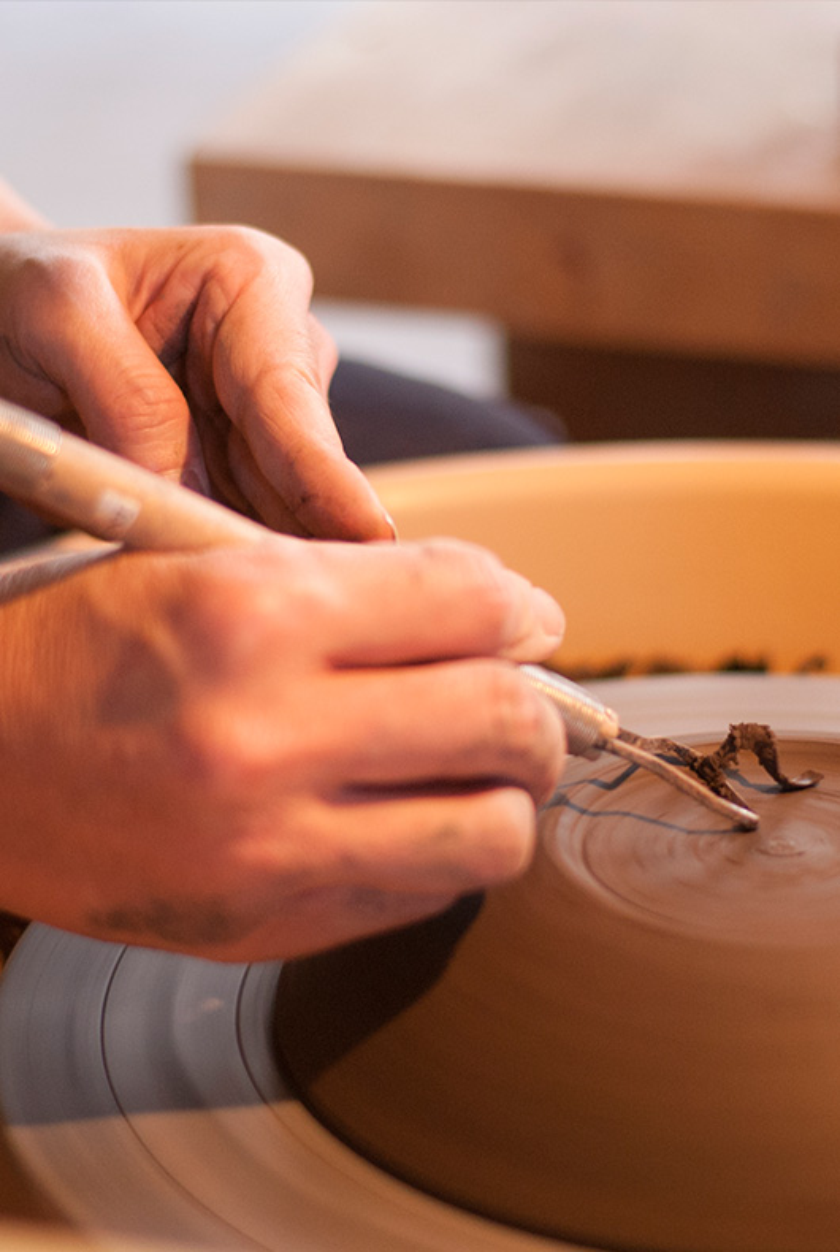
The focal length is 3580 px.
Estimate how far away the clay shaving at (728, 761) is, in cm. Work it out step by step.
Edges: (620, 734), (821, 776)
Real span ≈ 3.3 cm
Span in the image = √((821 − 620)² + (776 − 734)²) = 205 px
Distance from the camera = focal length × real span / span in the image = 3580 × 3.3 / 205 = 57.6 cm
